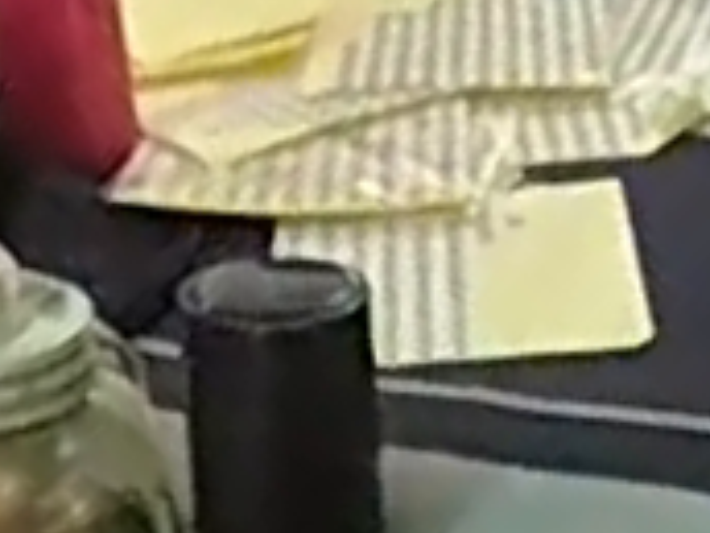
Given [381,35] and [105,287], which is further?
[381,35]

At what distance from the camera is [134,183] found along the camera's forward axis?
1.12m

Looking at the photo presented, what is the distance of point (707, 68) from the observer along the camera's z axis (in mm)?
1191

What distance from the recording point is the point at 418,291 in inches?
39.68

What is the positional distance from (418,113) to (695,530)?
0.43 meters

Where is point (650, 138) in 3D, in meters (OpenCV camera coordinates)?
(0.142, -0.062, 1.119)

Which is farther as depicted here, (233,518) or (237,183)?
(237,183)

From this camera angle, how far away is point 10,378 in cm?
76.6

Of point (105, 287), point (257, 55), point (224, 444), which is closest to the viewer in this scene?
point (224, 444)

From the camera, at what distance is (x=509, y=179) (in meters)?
1.09

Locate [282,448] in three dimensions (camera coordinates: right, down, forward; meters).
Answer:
(-0.025, 0.062, 0.802)

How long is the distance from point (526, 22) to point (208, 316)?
0.54 metres

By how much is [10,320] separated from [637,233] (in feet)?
1.16

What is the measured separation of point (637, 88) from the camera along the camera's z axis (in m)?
1.18

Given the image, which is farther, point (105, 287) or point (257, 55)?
point (257, 55)

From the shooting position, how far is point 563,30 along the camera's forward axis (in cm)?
126.6

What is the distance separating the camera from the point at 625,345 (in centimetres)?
92.9

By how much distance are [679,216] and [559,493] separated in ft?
0.88

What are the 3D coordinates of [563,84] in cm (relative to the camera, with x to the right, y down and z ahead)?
(10.7, -9.3, 119.5)

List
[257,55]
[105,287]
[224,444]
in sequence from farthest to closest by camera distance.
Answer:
1. [257,55]
2. [105,287]
3. [224,444]

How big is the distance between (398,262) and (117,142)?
0.19 meters

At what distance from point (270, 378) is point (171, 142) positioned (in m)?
0.39

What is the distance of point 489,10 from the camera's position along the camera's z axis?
129.9 cm
